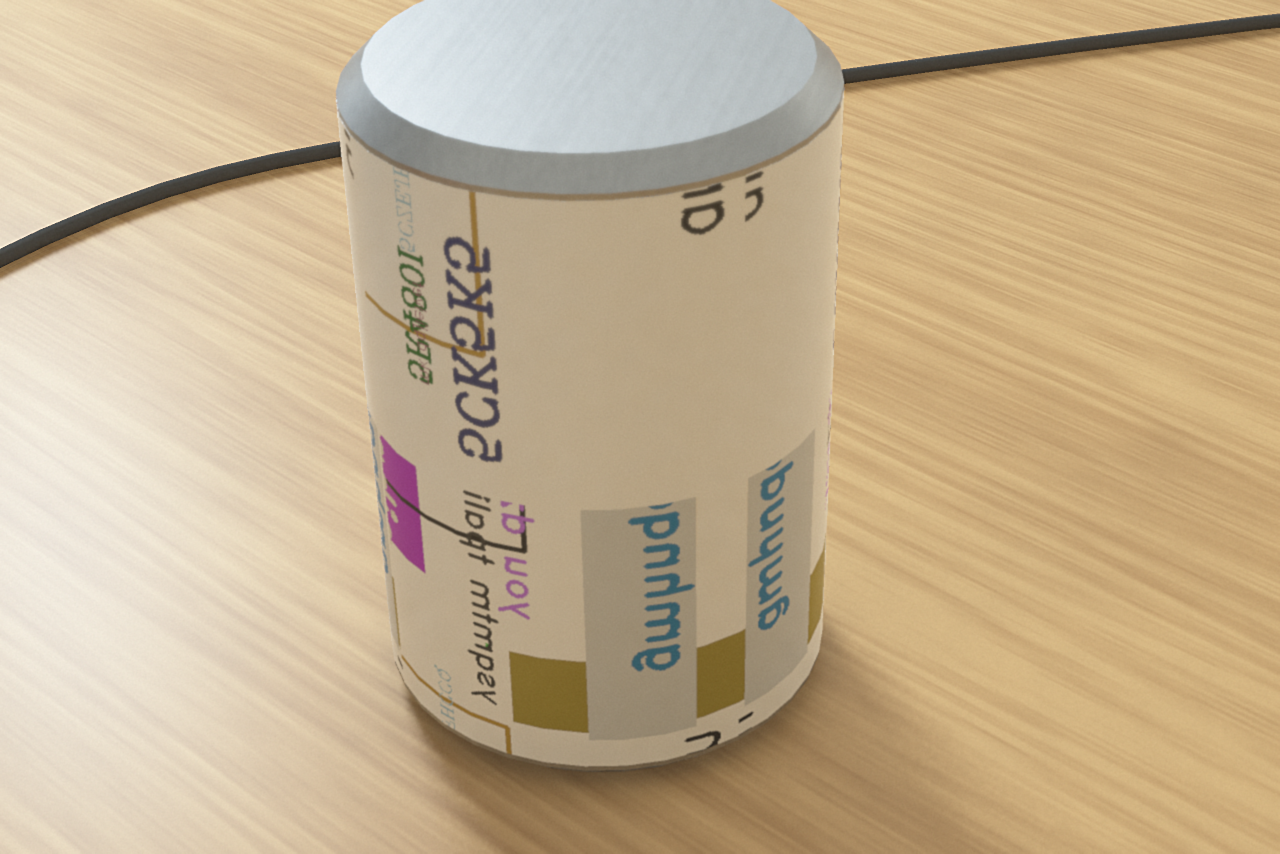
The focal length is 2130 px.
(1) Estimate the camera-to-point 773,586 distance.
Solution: Somewhere near 13.0 inches.
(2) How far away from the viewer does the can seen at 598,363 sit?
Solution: Close to 11.6 inches.
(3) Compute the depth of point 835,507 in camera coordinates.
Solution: It's about 15.8 inches away.
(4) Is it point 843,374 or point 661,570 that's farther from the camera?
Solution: Point 843,374.
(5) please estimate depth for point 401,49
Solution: Maybe 12.3 inches.
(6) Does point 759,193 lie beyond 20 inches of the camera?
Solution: Nope
